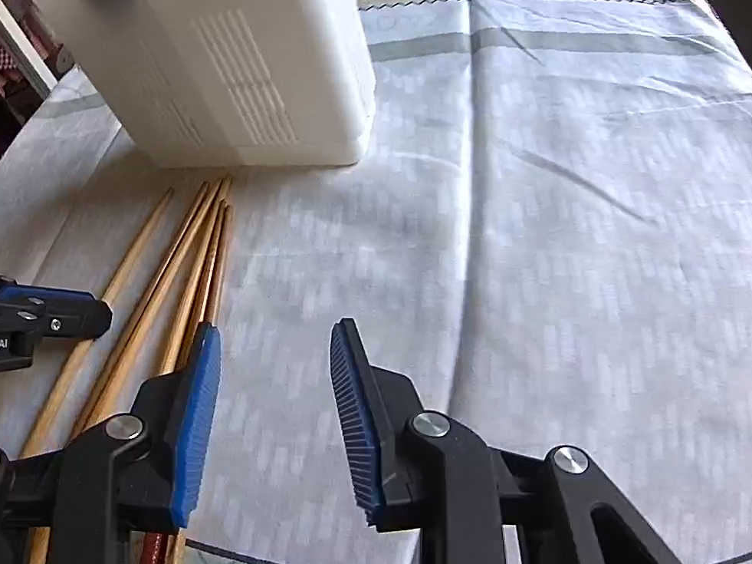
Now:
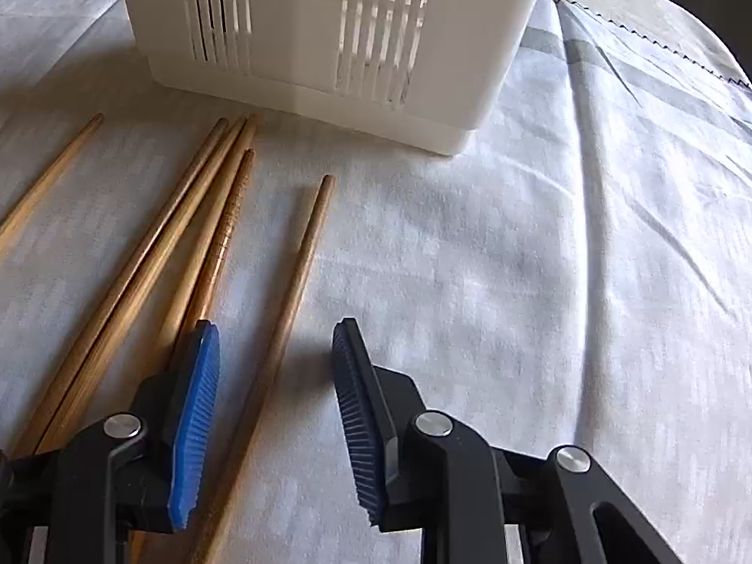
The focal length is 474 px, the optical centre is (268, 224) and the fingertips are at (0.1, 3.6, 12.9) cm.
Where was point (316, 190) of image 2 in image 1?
[259, 213]
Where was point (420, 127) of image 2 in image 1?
[320, 151]
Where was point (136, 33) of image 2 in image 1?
[134, 140]
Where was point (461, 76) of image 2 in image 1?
[318, 110]
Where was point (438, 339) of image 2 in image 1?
[339, 290]
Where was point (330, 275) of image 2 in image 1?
[266, 264]
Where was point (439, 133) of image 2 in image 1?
[335, 151]
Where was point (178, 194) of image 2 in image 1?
[177, 239]
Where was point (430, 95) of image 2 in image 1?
[311, 128]
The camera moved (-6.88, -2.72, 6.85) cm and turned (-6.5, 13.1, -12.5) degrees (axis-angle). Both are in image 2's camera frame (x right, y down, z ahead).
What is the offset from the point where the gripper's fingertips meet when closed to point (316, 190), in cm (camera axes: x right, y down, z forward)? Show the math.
Match in image 1: (259, 213)
Lens distortion: small
Without the rotation = (259, 213) rotated by (6.5, -13.1, 12.5) degrees = (157, 144)
Disparity in x = 157 - 316 = -159 px
Pixels from centre = 157 - 268 = -111 px
Depth = (focal length · move right - pixels from centre · move ahead) / disparity = (474 · (-6.88) - (-111) · 6.85) / (-159) = (-3261.12 - (-760.35)) / (-159) = -2500.77 / (-159) = 15.7 cm
Right of the camera = (x - centre x) · depth / focal length = (316 - 268) · 15.7 / 474 = 1.6 cm
Down from the camera = (y - centre y) · depth / focal length = (190 - 224) · 15.7 / 474 = -1.1 cm
From the fingertips = (right, down, depth) - fingertips = (1.6, -1.1, 15.7) - (0.1, 3.6, 12.9) = (1.5, -4.7, 2.8) cm
If I closed now, would that point be between the fingertips? no
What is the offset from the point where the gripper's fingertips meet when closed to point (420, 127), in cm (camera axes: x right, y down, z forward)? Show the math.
Match in image 1: (320, 151)
Lens distortion: small
Without the rotation = (320, 151) rotated by (6.5, -13.1, 12.5) degrees = (233, 97)
Disparity in x = 233 - 420 = -187 px
Pixels from centre = 233 - 268 = -35 px
Depth = (focal length · move right - pixels from centre · move ahead) / disparity = (474 · (-6.88) - (-35) · 6.85) / (-187) = (-3261.12 - (-239.75)) / (-187) = -3021.37 / (-187) = 16.2 cm
Right of the camera ≈ 5.4 cm
Down from the camera ≈ -3.5 cm
From the fingertips = (right, down, depth) - fingertips = (5.4, -3.5, 16.2) - (0.1, 3.6, 12.9) = (5.3, -7.1, 3.3) cm
If I closed now, would that point be between the fingertips? no
